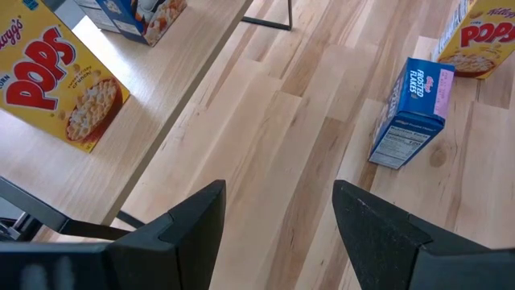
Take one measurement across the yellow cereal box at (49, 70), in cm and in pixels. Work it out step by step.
True size ≈ 7.1 cm
Edge pixels: (18, 117), (74, 35)
Size in the image = √((74 − 18)² + (117 − 35)²) = 99 px
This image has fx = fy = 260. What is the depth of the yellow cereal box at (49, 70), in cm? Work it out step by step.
Depth = focal length × true size ÷ size in the image = 260 × 7.1 ÷ 99 = 18.6 cm
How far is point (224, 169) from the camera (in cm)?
37.3
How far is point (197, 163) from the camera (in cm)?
38.3
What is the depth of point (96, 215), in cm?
21.2
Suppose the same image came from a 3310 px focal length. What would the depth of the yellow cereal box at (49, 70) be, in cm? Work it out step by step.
Depth = focal length × true size ÷ size in the image = 3310 × 7.1 ÷ 99 = 237.4 cm
